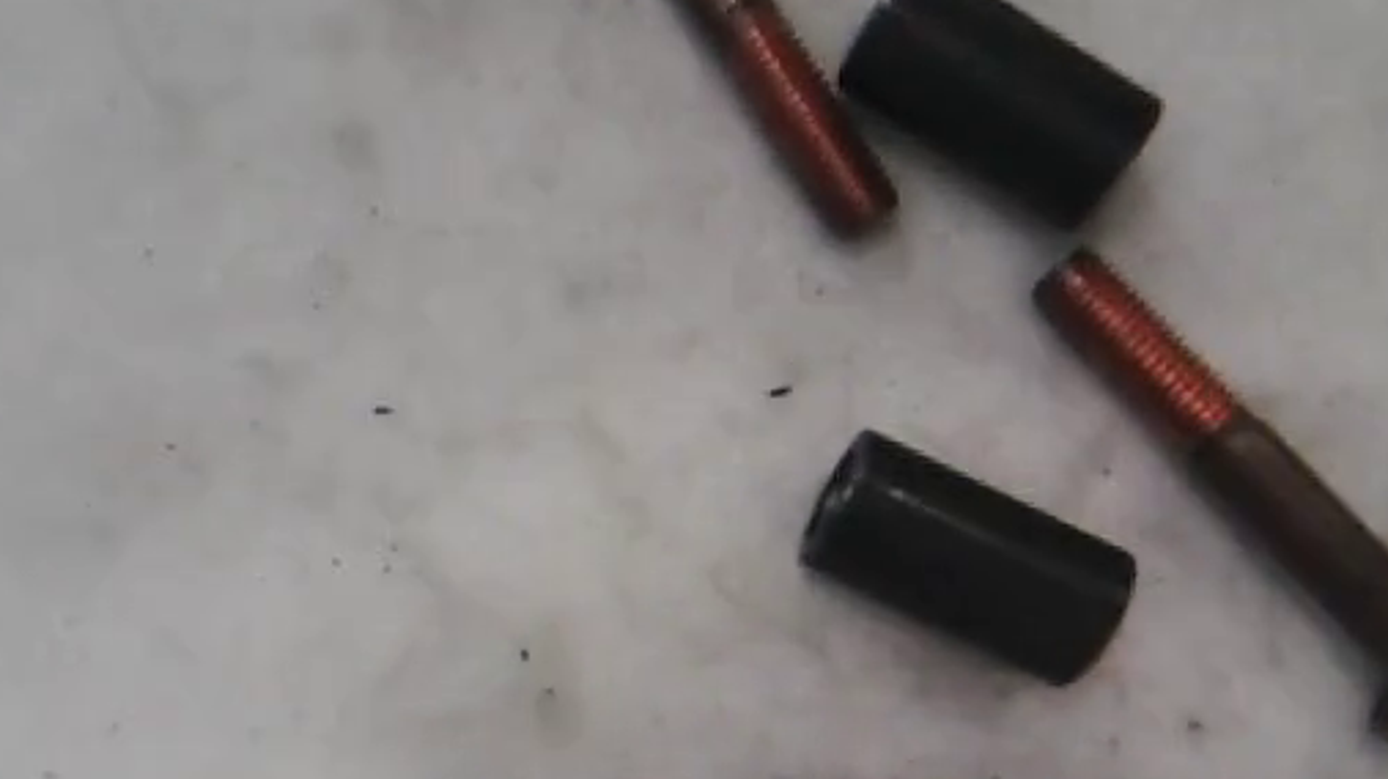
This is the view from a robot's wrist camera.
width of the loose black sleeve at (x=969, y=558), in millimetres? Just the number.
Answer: 17
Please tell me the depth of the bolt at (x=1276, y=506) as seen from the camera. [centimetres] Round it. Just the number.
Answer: 16
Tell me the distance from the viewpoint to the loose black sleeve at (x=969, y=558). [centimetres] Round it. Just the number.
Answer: 15
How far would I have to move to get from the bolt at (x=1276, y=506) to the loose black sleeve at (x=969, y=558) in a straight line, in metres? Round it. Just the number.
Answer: 0.04
